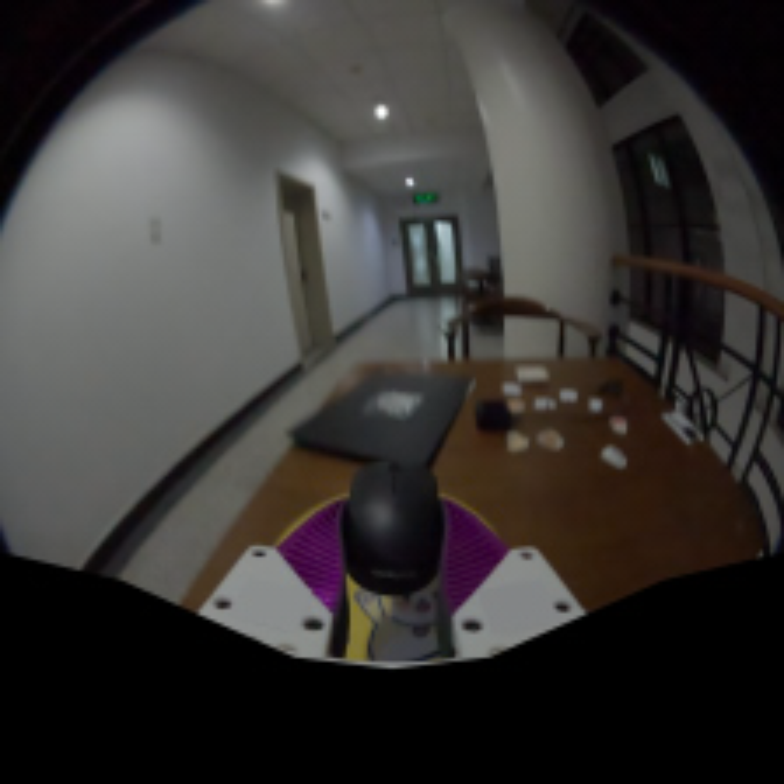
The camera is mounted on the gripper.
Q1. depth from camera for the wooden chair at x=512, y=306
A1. 1295 millimetres

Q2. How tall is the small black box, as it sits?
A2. 36 millimetres

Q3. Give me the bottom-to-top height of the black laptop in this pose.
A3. 16 millimetres

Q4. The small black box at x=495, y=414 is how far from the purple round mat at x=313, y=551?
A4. 380 millimetres

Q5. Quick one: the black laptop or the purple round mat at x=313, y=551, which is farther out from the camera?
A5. the black laptop

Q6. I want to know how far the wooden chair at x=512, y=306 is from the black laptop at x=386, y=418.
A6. 1072 millimetres

